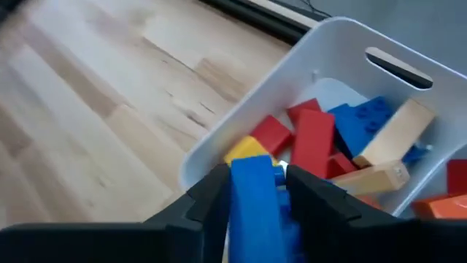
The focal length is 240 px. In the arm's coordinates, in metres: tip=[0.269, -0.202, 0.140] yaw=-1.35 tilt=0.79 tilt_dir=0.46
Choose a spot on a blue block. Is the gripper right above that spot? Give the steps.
Blue block: pixel (255, 201)
Spot straight below the gripper: (259, 173)
Gap right in the picture ≈ 0.001 m
Gap up in the picture ≈ -0.015 m
Picture right, in the arm's axes = (cos(yaw), sin(yaw)) = (cos(-1.35), sin(-1.35)) = (0.219, -0.976)
Picture up, in the arm's axes = (-sin(yaw), cos(yaw)) = (0.976, 0.219)
Move = gap right × picture right + gap up × picture up = 0.001 × (0.219, -0.976) + (-0.015) × (0.976, 0.219) = (-0.014, -0.004) m
New position = tip + move = (0.269, -0.202) + (-0.014, -0.004) = (0.255, -0.206) m
Distance to move = √((-0.014)² + (-0.004)²) = 0.015 m
Lined up (within 0.02 m)? 0.015 < 0.02, so yes
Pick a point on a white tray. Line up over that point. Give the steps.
White tray: pixel (241, 125)
Spot straight below the gripper: (259, 173)
Gap right in the picture ≈ -0.026 m
Gap up in the picture ≈ 0.063 m
Picture right, in the arm's axes = (cos(yaw), sin(yaw)) = (cos(-1.35), sin(-1.35)) = (0.219, -0.976)
Picture up, in the arm's axes = (-sin(yaw), cos(yaw)) = (0.976, 0.219)
Move = gap right × picture right + gap up × picture up = -0.026 × (0.219, -0.976) + 0.063 × (0.976, 0.219) = (0.056, 0.039) m
New position = tip + move = (0.269, -0.202) + (0.056, 0.039) = (0.325, -0.163) m
Distance to move = √(0.056² + 0.039²) = 0.068 m
Lined up already (within 0.02 m)? 0.068 ≥ 0.02, so no
